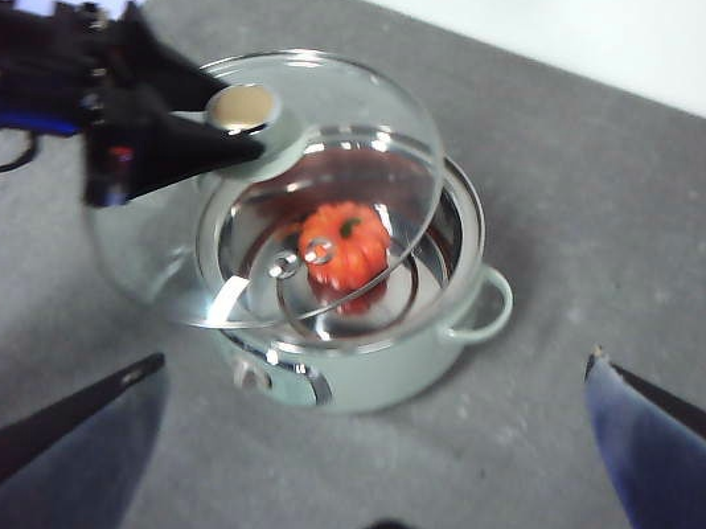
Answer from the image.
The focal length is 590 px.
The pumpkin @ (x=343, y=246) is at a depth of 50.7 centimeters.
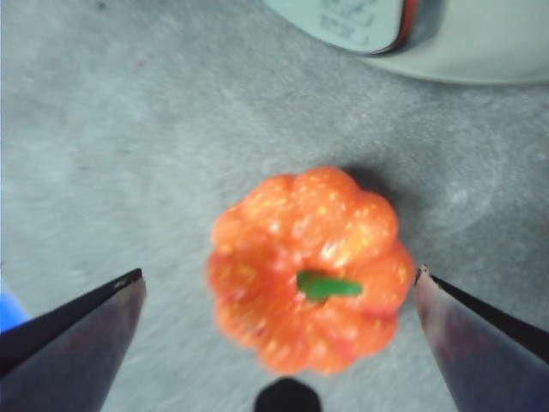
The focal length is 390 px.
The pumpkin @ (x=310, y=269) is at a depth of 14.1 centimeters.
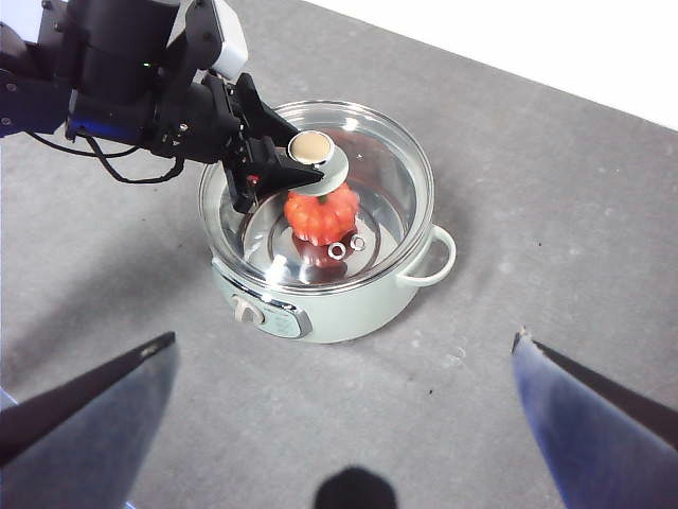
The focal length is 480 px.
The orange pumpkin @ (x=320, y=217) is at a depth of 50.8 centimeters.
